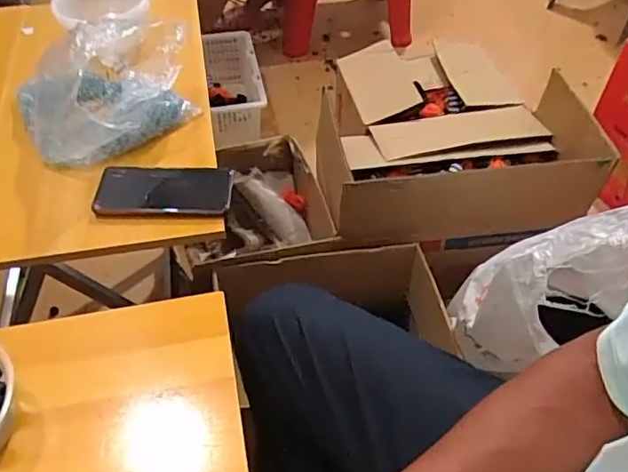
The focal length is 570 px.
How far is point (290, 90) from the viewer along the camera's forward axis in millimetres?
1694

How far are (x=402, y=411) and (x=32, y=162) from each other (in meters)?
0.55

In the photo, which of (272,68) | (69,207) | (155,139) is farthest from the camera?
(272,68)

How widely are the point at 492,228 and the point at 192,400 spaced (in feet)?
2.31

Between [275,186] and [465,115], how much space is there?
0.44m

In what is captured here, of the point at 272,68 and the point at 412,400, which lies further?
the point at 272,68

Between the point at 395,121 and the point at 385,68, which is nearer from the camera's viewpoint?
the point at 395,121

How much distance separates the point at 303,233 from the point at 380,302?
9.69 inches

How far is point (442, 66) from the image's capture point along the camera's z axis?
1.33 m

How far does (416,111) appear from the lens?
1230mm

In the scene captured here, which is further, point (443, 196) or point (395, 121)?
point (395, 121)

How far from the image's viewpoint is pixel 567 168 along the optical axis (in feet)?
3.19

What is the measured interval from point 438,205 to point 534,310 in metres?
0.46

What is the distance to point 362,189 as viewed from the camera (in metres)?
0.93

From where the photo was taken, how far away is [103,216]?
0.67 meters

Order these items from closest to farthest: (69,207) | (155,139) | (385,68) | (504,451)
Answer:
(504,451) < (69,207) < (155,139) < (385,68)

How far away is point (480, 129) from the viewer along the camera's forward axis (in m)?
1.23

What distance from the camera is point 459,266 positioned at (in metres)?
1.08

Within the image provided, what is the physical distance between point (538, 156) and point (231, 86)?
3.041ft

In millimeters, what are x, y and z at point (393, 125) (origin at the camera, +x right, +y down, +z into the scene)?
(166, -231, 1200)

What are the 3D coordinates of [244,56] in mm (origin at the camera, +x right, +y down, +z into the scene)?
(-200, -516, 1642)

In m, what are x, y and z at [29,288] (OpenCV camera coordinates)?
(-0.572, 0.106, 1.127)

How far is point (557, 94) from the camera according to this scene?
3.700ft
